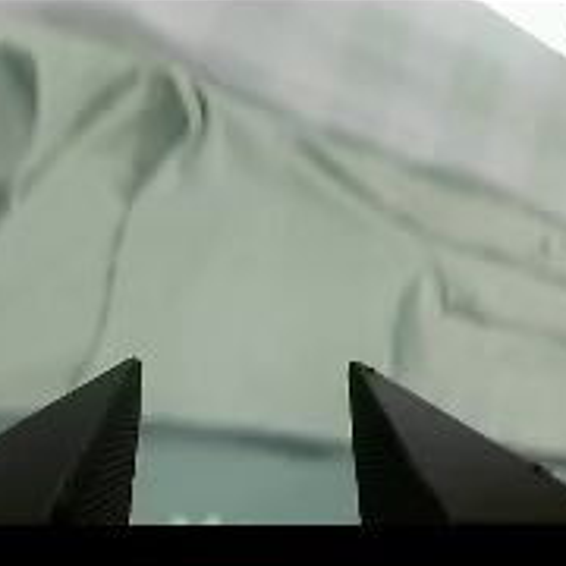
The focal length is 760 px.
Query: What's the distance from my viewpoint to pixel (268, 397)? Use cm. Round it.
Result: 40 centimetres
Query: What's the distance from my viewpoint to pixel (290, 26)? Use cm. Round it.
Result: 39 centimetres
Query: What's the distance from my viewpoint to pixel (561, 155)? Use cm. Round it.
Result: 50 centimetres
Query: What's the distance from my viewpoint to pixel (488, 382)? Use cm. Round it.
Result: 48 centimetres
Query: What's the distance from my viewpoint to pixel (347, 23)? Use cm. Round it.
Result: 41 centimetres
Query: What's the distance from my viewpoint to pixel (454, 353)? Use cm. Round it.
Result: 46 centimetres
